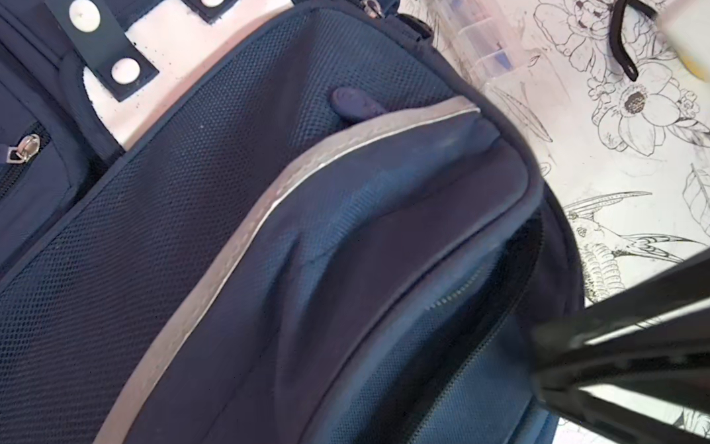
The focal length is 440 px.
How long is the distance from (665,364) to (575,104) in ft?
0.984

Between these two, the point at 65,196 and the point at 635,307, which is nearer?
the point at 635,307

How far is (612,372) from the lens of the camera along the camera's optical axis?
14.8 centimetres

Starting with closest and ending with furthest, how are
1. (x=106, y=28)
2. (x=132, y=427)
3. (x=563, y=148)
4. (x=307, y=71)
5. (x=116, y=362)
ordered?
1. (x=132, y=427)
2. (x=116, y=362)
3. (x=307, y=71)
4. (x=106, y=28)
5. (x=563, y=148)

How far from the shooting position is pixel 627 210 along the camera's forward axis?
14.95 inches

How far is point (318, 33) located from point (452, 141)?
80mm

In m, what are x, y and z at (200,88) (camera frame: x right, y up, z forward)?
(-0.070, 0.056, 0.194)

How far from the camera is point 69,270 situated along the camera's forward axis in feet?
0.559

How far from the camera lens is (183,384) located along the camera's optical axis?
137 millimetres

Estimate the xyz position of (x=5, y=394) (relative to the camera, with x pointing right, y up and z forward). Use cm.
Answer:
(-13.6, -6.3, 15.3)

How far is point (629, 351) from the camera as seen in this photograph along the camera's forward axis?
14.2cm

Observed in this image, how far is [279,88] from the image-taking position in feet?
0.629

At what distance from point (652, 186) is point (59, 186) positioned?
0.421 metres

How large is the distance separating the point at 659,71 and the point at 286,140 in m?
0.384

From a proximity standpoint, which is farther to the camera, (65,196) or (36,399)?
(65,196)

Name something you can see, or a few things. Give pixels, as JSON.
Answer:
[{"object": "clear plastic case", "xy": [466, 15]}]

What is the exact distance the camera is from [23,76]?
213 mm

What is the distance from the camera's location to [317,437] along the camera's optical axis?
3.59 inches
